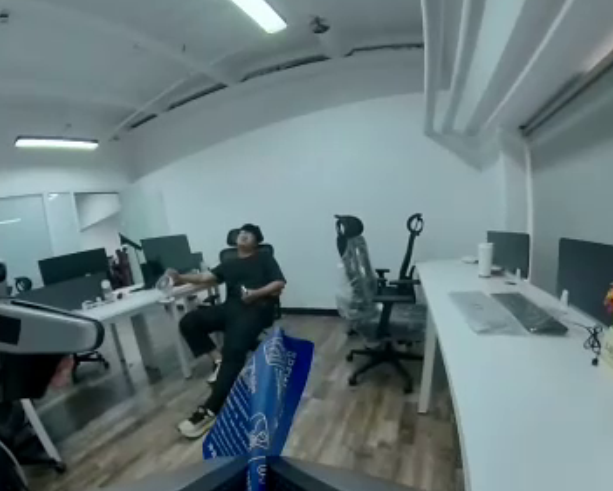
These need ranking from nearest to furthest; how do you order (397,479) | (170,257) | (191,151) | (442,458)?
(397,479)
(442,458)
(170,257)
(191,151)

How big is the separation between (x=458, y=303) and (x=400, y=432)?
803 millimetres

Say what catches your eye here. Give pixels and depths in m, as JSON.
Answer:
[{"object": "blue wrapper", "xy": [262, 394], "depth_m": 0.099}]

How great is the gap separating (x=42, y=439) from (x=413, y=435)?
2054mm

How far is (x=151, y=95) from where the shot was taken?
11.658 feet

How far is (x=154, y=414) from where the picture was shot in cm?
131.9

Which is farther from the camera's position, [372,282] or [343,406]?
[372,282]

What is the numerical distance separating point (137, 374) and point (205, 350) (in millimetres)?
834

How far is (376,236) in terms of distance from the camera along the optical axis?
308.7cm

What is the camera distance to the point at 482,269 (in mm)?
1456

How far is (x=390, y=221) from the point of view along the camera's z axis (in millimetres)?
3032

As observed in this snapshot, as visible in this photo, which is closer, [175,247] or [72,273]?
[72,273]

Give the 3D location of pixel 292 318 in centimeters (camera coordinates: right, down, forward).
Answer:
(-16.8, 94.0, 335.3)

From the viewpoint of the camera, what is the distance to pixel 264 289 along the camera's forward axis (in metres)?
2.005

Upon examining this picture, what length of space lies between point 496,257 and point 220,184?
3.337 m

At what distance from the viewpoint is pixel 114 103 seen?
3.238 metres

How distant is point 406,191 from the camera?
2.975 m

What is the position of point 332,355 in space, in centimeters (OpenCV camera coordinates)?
(25.4, 94.7, 220.0)
